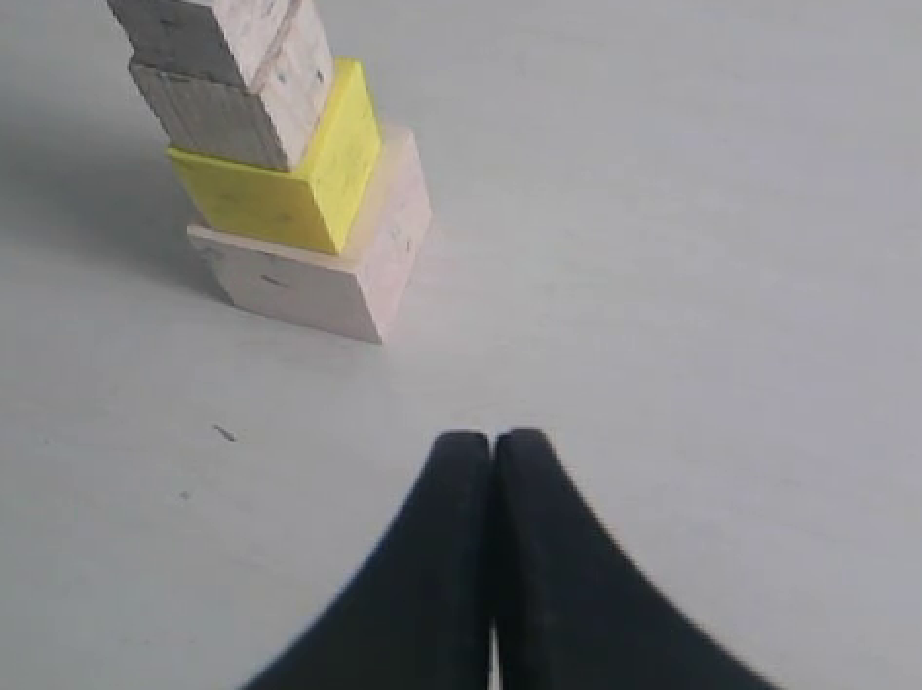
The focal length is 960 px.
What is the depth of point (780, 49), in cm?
54.4
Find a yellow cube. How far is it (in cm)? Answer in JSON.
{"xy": [303, 205], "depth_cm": 37.4}
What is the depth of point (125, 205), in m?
0.530
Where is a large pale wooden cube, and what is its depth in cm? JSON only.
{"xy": [347, 293], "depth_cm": 42.7}
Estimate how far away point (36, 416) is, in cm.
47.3
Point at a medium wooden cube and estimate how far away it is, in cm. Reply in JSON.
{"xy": [260, 127], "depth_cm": 33.5}
